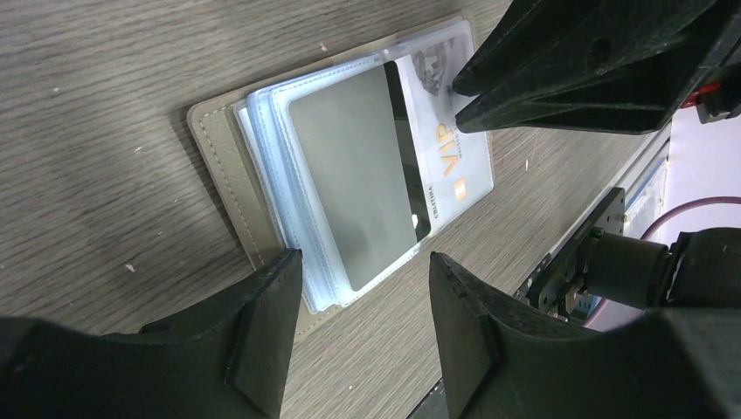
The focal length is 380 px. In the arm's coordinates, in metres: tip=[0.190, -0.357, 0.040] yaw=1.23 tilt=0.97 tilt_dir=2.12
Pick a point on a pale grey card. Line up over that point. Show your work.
Pale grey card: pixel (343, 115)
Where the gripper would land: (344, 250)
Offset right in the picture ≈ -0.001 m
Offset up in the picture ≈ 0.055 m
Picture right, in the arm's axes = (cos(yaw), sin(yaw)) = (cos(1.23), sin(1.23)) = (0.334, 0.942)
Picture up, in the arm's axes = (-sin(yaw), cos(yaw)) = (-0.942, 0.334)
Move = offset right × picture right + offset up × picture up = -0.001 × (0.334, 0.942) + 0.055 × (-0.942, 0.334) = (-0.052, 0.017) m
Target = tip + move = (0.190, -0.357) + (-0.052, 0.017) = (0.138, -0.340) m
Distance to move = √((-0.052)² + 0.017²) = 0.055 m
Lined up before moving (within 0.02 m)? 0.055 ≥ 0.02, so no
